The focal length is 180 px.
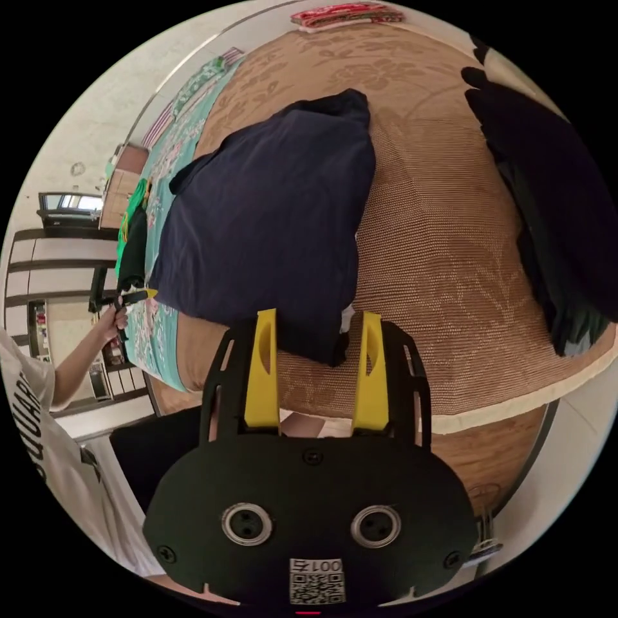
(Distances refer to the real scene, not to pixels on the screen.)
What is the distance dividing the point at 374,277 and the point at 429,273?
55 millimetres

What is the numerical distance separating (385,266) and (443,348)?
96mm

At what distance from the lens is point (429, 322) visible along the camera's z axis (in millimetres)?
145

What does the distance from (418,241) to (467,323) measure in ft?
0.30

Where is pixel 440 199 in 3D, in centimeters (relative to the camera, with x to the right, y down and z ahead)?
(13.7, -12.0, 13.4)

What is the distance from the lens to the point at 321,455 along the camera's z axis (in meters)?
0.04

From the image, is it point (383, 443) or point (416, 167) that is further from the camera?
point (416, 167)

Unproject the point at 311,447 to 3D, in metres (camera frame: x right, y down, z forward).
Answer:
(0.001, 0.040, 0.047)

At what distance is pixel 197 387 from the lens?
31.2 cm

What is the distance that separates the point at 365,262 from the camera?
0.17 meters

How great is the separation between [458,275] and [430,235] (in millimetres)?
47

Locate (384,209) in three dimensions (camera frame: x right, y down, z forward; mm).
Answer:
(81, -111, 161)

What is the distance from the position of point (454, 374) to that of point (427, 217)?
0.15 meters

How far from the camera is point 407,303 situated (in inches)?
6.08

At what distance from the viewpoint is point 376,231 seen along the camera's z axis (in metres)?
0.17

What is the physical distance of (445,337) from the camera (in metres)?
0.14

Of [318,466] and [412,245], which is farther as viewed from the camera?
[412,245]

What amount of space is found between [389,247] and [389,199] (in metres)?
0.06

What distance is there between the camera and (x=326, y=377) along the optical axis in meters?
0.17

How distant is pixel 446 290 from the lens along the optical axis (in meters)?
0.14

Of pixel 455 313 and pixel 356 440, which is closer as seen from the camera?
pixel 356 440
